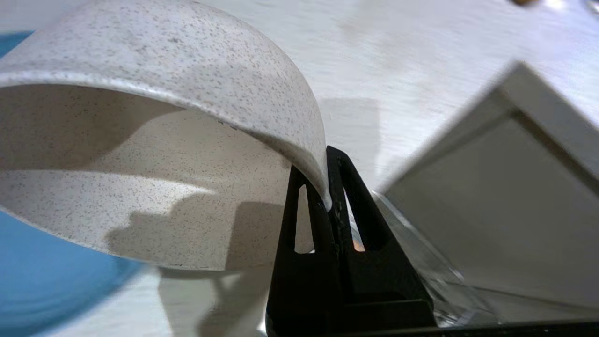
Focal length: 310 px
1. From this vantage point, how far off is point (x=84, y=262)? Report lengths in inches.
8.2
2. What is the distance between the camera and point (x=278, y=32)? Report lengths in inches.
10.9
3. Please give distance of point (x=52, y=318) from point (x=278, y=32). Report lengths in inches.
10.9
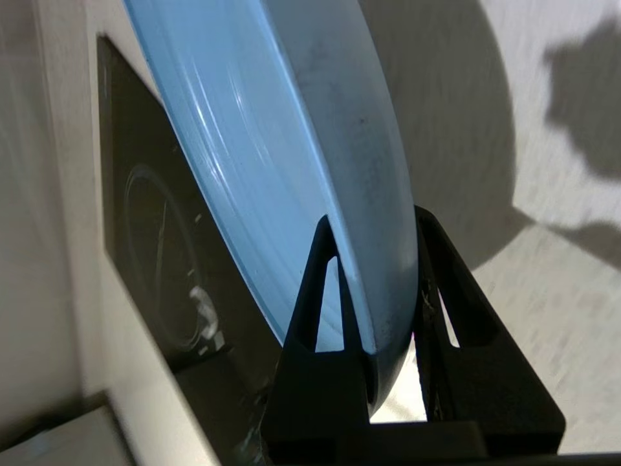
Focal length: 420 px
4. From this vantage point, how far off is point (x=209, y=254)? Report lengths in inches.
12.9
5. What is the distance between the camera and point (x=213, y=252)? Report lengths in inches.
12.7
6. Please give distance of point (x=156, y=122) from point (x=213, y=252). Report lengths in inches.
4.7
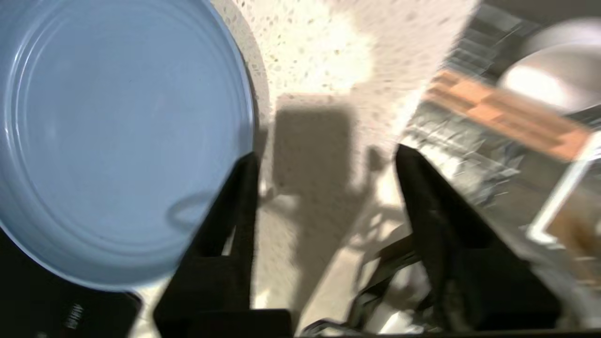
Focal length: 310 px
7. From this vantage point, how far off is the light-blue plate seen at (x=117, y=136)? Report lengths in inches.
7.9
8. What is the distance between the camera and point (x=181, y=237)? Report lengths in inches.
7.8
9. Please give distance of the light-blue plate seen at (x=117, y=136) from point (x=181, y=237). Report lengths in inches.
3.1
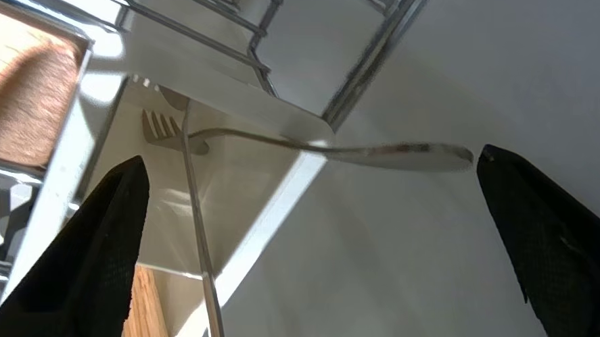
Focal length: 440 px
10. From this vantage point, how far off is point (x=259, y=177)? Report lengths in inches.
6.5
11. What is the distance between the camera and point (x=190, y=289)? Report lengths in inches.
7.3
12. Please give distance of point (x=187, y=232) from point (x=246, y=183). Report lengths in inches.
1.3
